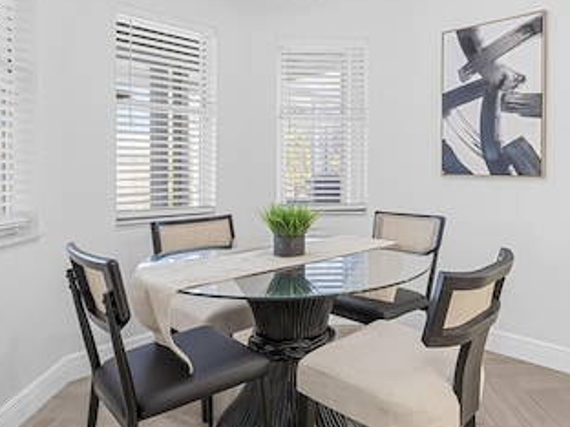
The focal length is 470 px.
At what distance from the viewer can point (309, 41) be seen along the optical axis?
3.43 m

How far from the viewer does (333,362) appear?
5.48 ft

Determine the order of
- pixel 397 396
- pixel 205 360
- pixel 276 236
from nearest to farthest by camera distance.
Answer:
pixel 397 396 → pixel 205 360 → pixel 276 236

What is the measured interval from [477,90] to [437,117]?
0.35 meters

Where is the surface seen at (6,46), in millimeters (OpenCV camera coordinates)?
(-1279, -794, 2301)

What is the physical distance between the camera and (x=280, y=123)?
140 inches

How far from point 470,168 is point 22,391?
273 centimetres

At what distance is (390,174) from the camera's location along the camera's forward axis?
3429 millimetres

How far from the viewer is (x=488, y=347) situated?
303cm

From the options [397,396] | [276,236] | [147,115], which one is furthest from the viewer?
[147,115]

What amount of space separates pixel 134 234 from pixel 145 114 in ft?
2.51

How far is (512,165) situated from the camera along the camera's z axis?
108 inches

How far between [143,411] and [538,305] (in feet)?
7.55

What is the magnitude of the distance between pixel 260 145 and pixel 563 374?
8.09 feet

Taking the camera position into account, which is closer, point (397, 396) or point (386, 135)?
point (397, 396)

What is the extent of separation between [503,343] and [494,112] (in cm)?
148

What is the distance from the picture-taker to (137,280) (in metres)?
1.79

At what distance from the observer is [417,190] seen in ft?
10.8

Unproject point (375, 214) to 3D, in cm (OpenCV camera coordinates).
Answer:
(65, 0, 321)

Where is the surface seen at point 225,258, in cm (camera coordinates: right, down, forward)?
(-25, 19, 219)

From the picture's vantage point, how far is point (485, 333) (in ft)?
4.88

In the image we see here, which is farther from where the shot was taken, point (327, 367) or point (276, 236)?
point (276, 236)

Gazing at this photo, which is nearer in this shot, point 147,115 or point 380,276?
point 380,276
